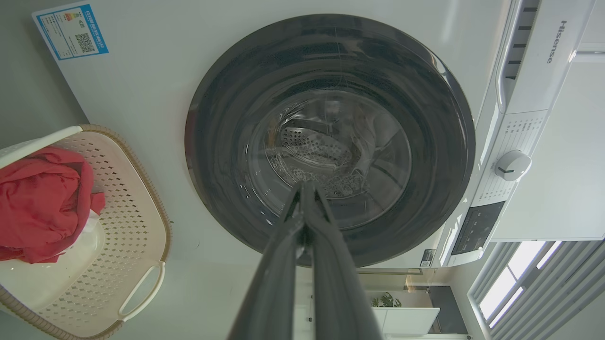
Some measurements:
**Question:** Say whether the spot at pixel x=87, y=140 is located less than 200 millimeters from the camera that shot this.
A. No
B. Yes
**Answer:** A

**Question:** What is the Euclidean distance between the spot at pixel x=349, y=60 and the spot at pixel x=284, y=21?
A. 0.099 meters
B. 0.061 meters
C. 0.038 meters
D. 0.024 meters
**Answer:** A

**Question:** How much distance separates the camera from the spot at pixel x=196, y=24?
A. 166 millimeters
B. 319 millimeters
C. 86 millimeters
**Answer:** B

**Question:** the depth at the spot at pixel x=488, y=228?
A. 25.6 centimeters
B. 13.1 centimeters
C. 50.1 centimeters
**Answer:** C

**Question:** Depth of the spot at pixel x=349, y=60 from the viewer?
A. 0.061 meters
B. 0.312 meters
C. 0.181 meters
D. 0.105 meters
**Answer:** B

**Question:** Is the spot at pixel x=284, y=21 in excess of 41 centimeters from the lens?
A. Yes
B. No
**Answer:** B

